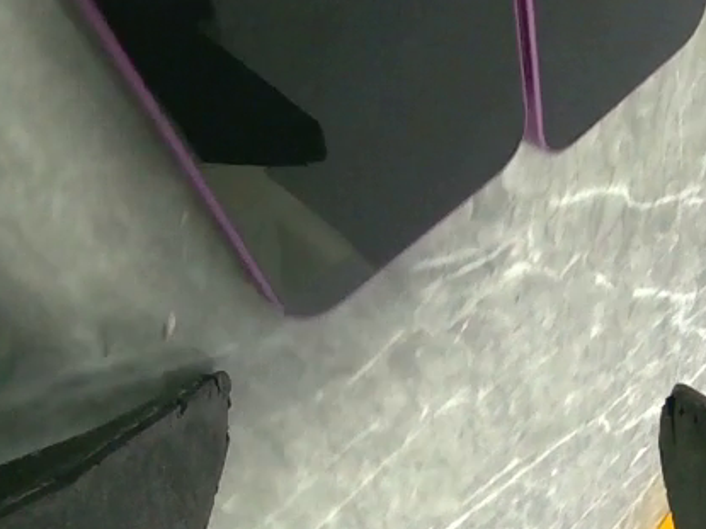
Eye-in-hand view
Prompt: How far is pixel (x=414, y=291) from where the picture was taken (centimetres)? Digits only.
Response: 18.7

Prompt: How far is pixel (x=410, y=261) from where the picture was taken (centimetres)? Digits only.
Response: 18.0

Prompt: How far is pixel (x=366, y=386) from where the picture was taken (centimetres)? Digits only.
Response: 19.4

Prompt: How far is pixel (x=60, y=218) from where the picture was taken (centimetres)? Digits only.
Response: 11.8

